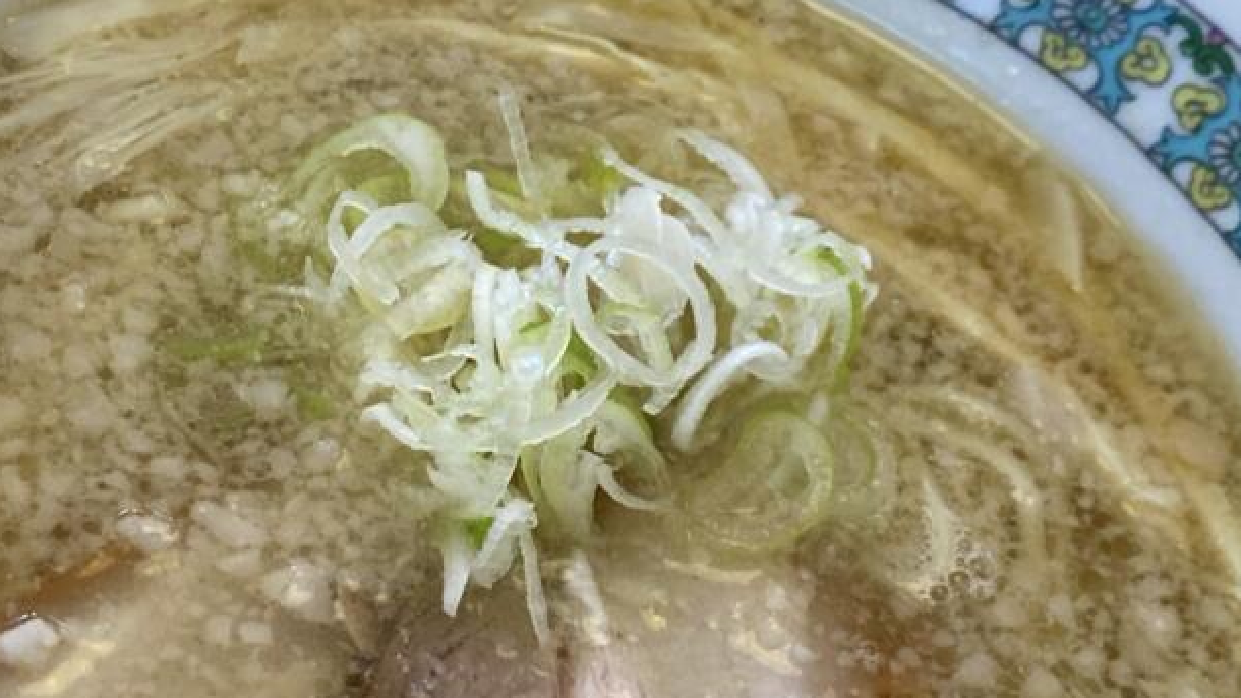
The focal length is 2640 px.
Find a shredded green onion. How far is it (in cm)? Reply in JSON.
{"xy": [586, 334], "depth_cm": 28.9}
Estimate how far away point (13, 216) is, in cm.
30.4
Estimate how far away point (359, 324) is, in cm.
29.9
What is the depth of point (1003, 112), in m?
0.34
